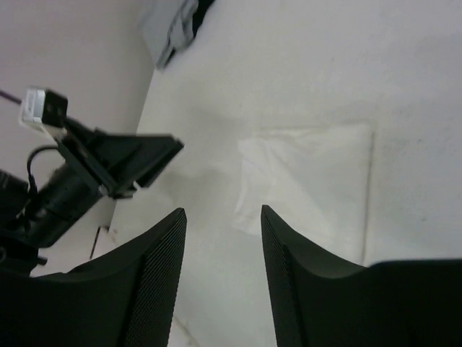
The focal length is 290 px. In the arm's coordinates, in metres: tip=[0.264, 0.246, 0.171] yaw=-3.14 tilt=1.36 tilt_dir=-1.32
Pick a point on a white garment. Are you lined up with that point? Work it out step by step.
White garment: at (310, 181)
Going straight down, the gripper lands at: (363, 240)
Gap right in the picture: about -0.044 m
Gap up in the picture: about 0.065 m
Picture right, in the arm's axes = (cos(yaw), sin(yaw)) = (cos(-3.14), sin(-3.14)) = (-1.000, -0.002)
Picture up, in the arm's axes = (-sin(yaw), cos(yaw)) = (0.002, -1.000)
Move = gap right * picture right + gap up * picture up = -0.044 * (-1.000, -0.002) + 0.065 * (0.002, -1.000) = (0.044, -0.065) m
Goal = tip + move = (0.264, 0.246) + (0.044, -0.065) = (0.308, 0.181) m
Distance to move = sqrt(0.044^2 + (-0.065)^2) = 0.078 m
Lined up (within 0.02 m)? 0.078 >= 0.02, so no
